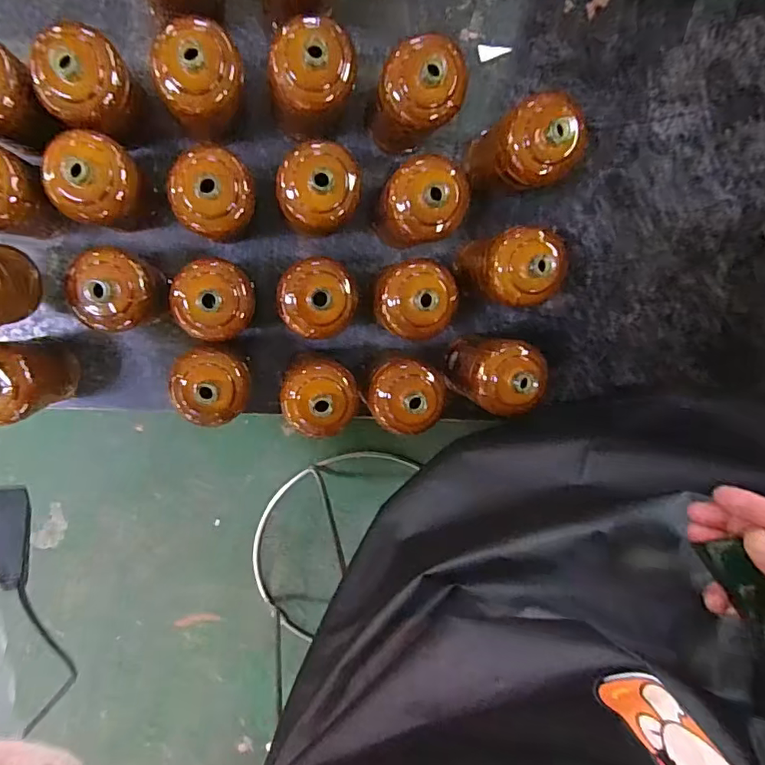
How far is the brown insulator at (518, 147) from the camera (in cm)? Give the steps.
Edges: (474, 186), (571, 99)
True size: about 16.2 cm
Size in pixels = sqrt((571 - 474)^2 + (186 - 99)^2) = 130 px
Focal length: about 530 px
Distance from the camera = focal length * true size / size in pixels = 530 * 16.2 / 130 = 66.0 cm
